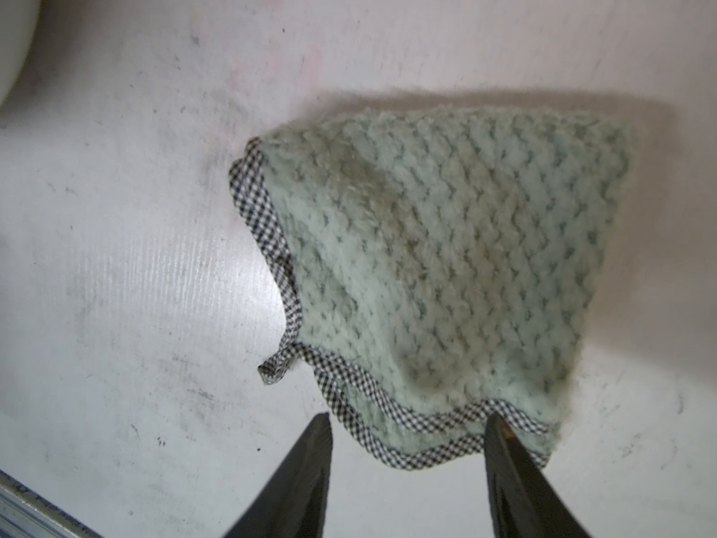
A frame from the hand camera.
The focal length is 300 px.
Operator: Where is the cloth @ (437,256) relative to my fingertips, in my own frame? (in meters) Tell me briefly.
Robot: Shift 0.011 meters right, 0.046 meters up and 0.028 meters forward.
